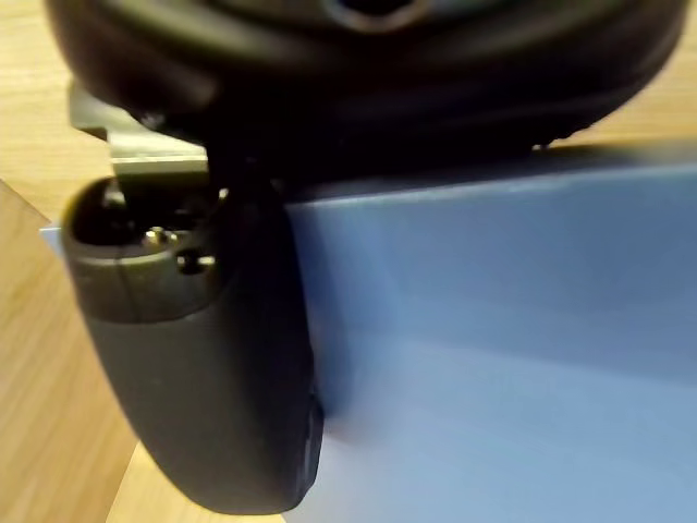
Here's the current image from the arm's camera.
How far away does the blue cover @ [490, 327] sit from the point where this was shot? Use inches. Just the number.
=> 2.7
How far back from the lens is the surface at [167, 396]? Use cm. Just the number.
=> 5.8
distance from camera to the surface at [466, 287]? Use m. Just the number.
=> 0.065
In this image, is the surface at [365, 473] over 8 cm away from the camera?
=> yes
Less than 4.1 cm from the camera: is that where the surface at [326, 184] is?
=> no
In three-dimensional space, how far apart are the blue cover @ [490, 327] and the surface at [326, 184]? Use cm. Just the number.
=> 4.5
